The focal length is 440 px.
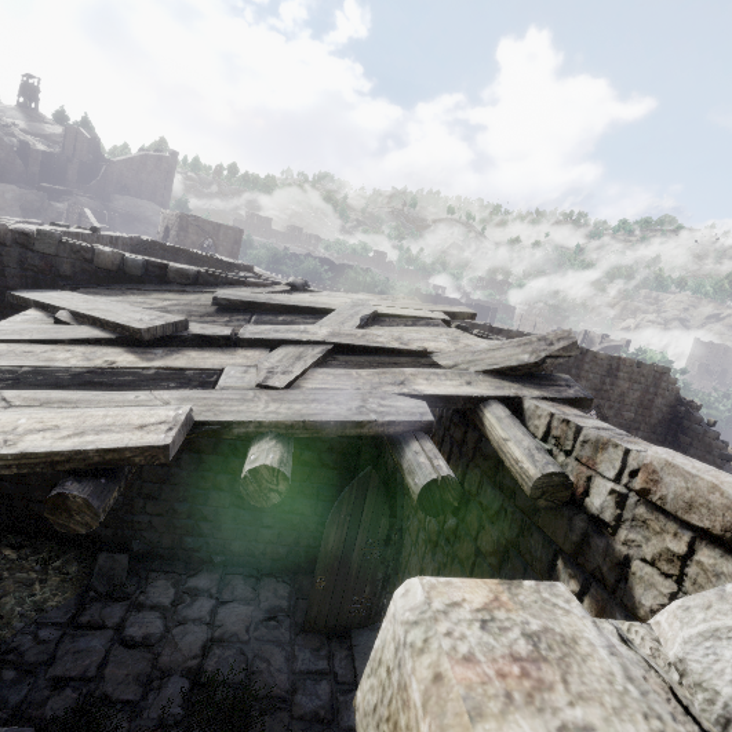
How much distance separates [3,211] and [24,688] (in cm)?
6804

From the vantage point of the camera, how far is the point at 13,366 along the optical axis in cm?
512

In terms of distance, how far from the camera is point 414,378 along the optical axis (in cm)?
542

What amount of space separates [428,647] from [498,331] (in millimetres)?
21603

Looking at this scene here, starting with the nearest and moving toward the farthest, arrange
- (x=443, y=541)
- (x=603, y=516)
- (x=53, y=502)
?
(x=53, y=502)
(x=603, y=516)
(x=443, y=541)

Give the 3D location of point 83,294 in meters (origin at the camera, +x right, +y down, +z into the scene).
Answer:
(-5.30, -1.37, 8.36)

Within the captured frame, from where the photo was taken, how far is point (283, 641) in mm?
9488

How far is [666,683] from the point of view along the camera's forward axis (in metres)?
0.90

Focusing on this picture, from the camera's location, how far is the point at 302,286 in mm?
10036

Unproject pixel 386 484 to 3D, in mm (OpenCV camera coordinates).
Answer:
(449, 2479, 9479)

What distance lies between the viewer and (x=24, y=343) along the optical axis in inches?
224

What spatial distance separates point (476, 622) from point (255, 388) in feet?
14.1

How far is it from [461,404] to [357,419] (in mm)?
1482

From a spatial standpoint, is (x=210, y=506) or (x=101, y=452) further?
(x=210, y=506)

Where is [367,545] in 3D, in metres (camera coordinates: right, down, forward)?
(0.04, 3.82, 9.72)

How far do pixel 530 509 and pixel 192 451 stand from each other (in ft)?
26.1

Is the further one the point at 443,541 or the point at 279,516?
the point at 279,516

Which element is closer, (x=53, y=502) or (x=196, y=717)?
(x=53, y=502)

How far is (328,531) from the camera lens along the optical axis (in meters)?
9.31

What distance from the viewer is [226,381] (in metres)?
5.03

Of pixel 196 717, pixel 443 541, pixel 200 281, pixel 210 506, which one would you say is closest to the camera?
pixel 443 541

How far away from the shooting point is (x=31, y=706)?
23.8 ft

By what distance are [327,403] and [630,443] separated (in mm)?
2855
